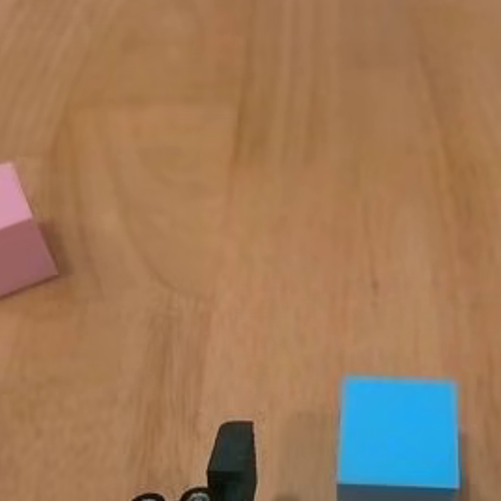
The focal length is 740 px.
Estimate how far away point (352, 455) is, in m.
0.18
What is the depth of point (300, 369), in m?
0.23
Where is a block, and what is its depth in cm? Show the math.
Position in the image: (400, 445)
Endpoints: (339, 454), (458, 454)
Apparent size = 458 − 339 = 119 px
True size ≈ 3.0 cm
Distance = focal length × true size / apparent size = 740 × 3.0 / 119 = 18.7 cm
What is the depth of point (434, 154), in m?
0.30
